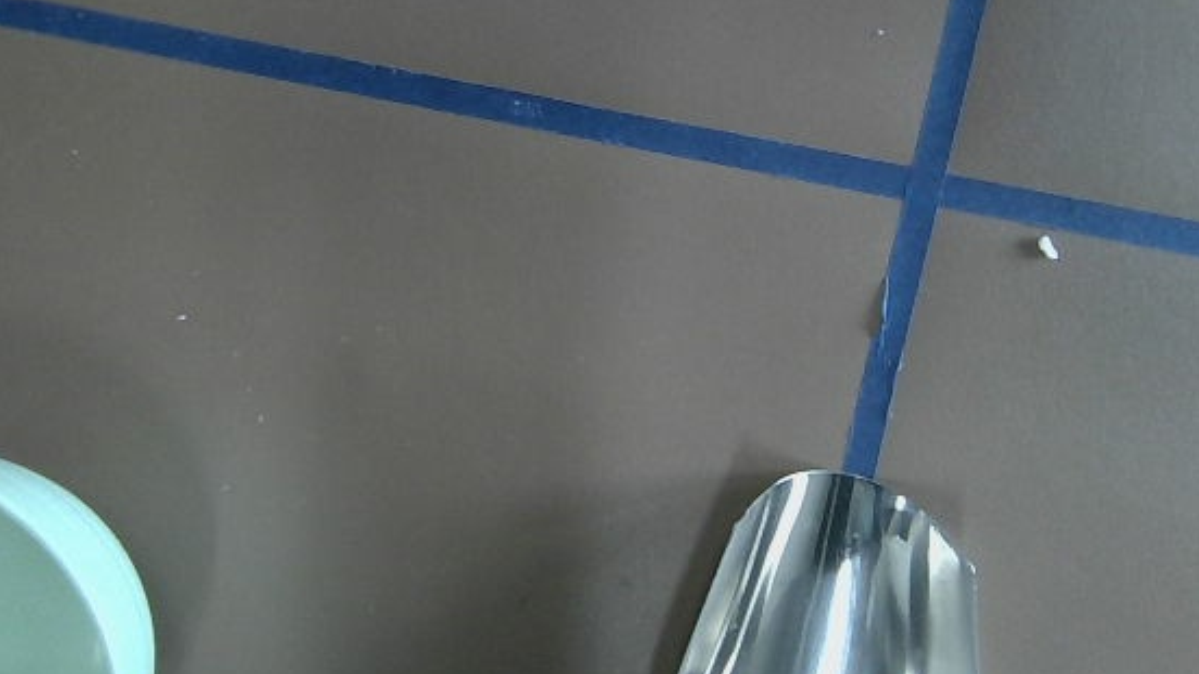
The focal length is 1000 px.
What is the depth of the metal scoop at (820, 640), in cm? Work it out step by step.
Physical span ≈ 8.3 cm
Endpoints: (691, 640), (974, 640)
Apparent span = 974 - 691 = 283 px
Depth = focal length · physical span / apparent span = 1000 · 8.3 / 283 = 29.3 cm
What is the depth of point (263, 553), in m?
0.321
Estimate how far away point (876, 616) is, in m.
0.287
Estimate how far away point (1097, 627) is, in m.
0.305
